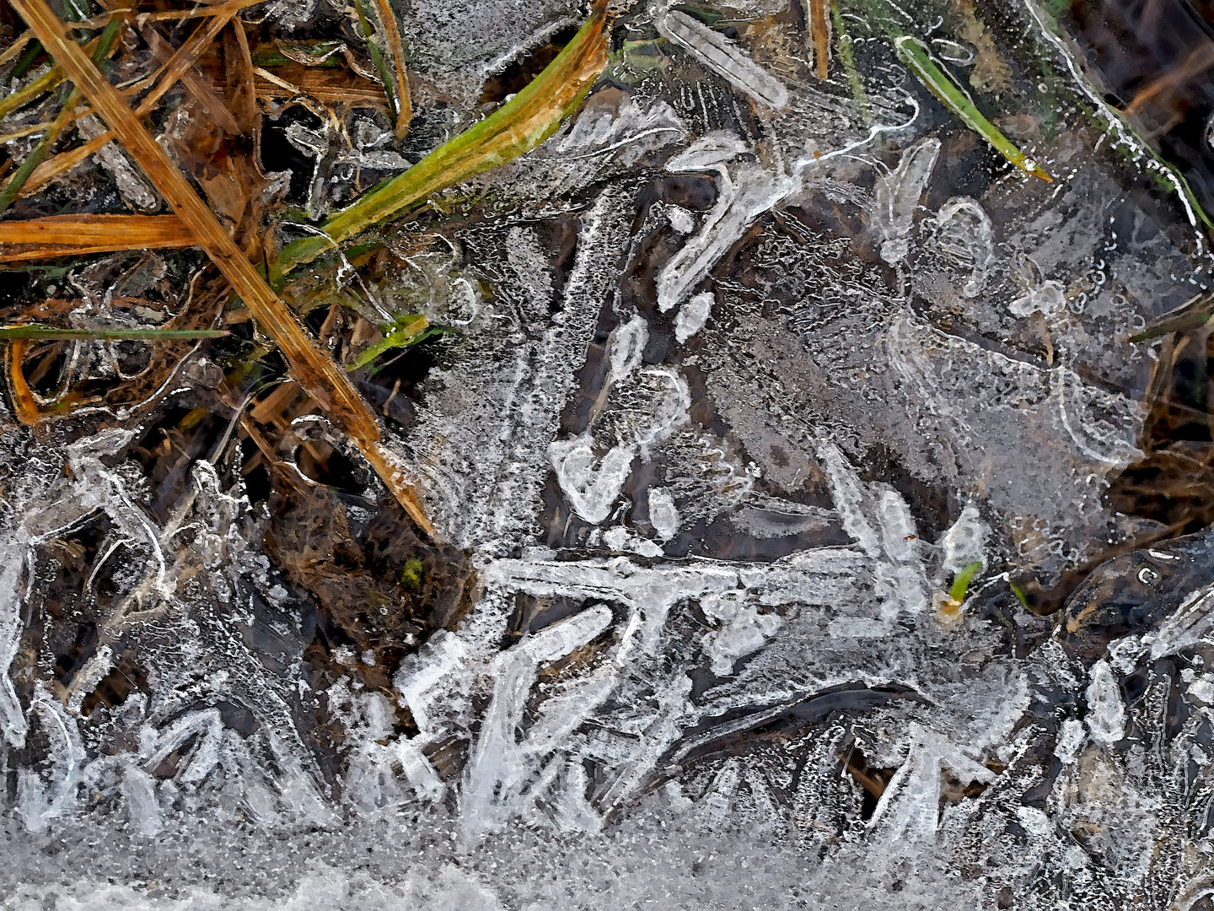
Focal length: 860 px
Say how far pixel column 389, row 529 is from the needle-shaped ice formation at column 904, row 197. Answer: Just about 0.114 meters.
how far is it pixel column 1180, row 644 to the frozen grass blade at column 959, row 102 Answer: I get 0.111 meters.
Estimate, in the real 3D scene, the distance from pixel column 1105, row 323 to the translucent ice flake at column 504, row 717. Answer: I get 0.136 meters.
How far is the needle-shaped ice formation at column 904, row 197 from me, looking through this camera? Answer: 0.159 meters from the camera.
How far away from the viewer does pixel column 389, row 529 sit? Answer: About 0.164 meters from the camera.
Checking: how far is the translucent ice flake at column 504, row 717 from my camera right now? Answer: I'd estimate 0.167 meters.
